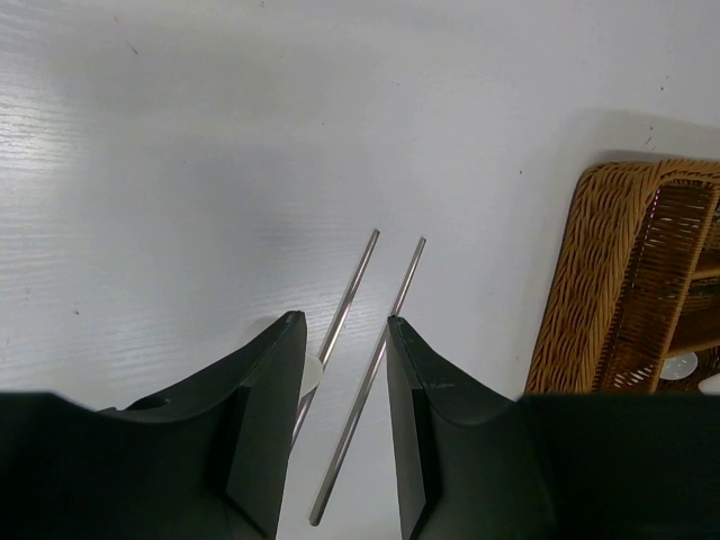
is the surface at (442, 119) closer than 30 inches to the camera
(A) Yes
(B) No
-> A
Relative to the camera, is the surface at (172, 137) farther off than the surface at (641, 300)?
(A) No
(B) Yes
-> A
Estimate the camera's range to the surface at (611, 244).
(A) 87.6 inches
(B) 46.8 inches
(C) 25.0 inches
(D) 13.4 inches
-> D
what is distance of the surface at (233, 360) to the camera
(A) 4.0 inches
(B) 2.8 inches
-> A
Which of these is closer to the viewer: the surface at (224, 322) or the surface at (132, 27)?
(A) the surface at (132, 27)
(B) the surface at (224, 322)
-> A
